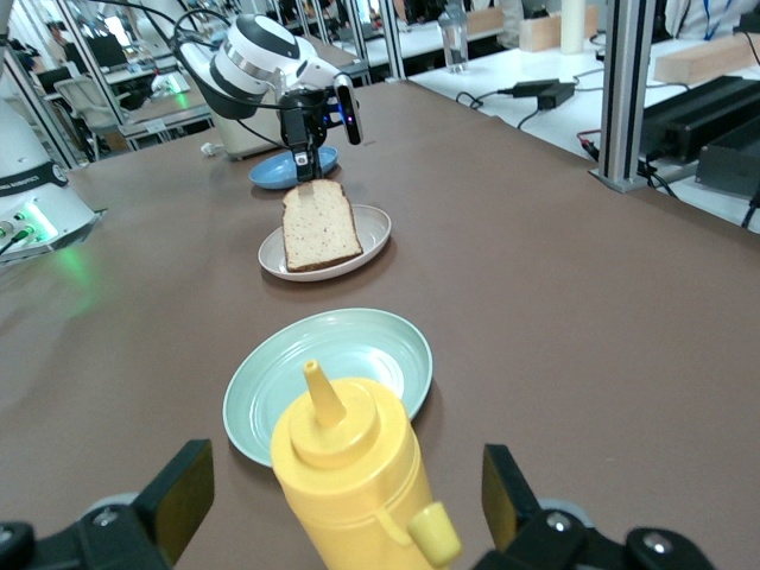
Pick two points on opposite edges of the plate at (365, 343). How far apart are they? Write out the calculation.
True span ≈ 19.7 cm
Opposite edges: (223, 414), (427, 344)
Apparent span = sqrt((427 - 223)^2 + (414 - 344)^2) = 216 px
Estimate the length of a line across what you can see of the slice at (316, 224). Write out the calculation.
True span ≈ 10.0 cm
Opposite edges: (284, 234), (351, 215)
Apparent span = sqrt((351 - 284)^2 + (234 - 215)^2) = 70 px
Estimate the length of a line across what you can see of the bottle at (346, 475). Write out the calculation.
True span ≈ 5.6 cm
Opposite edges: (287, 500), (418, 447)
Apparent span = sqrt((418 - 287)^2 + (500 - 447)^2) = 141 px
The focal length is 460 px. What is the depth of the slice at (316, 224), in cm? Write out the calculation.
Depth = focal length * true span / apparent span = 460 * 10.0 / 70 = 65.7 cm
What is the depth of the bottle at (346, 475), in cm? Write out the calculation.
Depth = focal length * true span / apparent span = 460 * 5.6 / 141 = 18.3 cm
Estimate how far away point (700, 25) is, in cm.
150.8
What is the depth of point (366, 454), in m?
0.174
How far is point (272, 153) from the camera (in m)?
1.182
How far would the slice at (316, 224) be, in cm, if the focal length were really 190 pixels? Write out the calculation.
Depth = focal length * true span / apparent span = 190 * 10.0 / 70 = 27.1 cm
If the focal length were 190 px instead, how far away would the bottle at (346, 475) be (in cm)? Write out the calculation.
Depth = focal length * true span / apparent span = 190 * 5.6 / 141 = 7.5 cm
